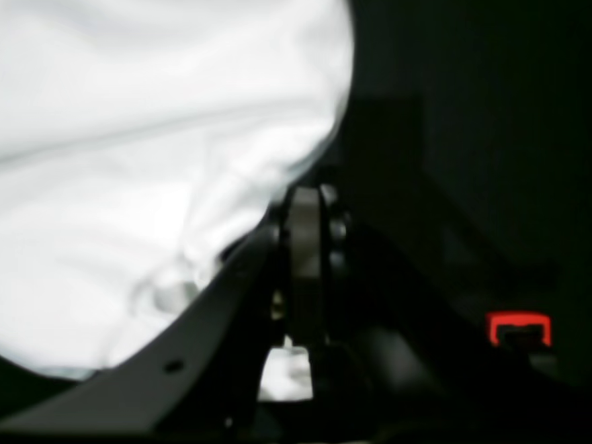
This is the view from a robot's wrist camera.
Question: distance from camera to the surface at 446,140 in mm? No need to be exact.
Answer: 180 mm

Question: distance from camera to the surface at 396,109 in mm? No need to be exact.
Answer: 179 mm

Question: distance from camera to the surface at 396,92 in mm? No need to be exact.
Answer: 178 mm

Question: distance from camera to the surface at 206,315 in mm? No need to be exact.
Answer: 69 mm

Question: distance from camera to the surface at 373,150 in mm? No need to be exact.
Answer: 180 mm

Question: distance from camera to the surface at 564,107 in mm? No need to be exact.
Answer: 180 mm

